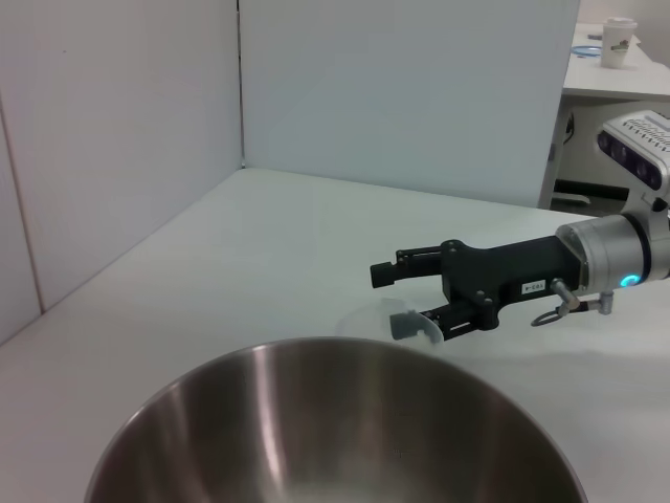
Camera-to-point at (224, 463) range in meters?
The depth of the point at (224, 463) is 0.363 meters.
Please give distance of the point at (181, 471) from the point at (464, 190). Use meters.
From the point at (181, 471) to the point at (464, 190) it is 0.571 meters.
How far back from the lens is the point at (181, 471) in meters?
The photo places the point at (181, 471) at a depth of 0.340 meters.
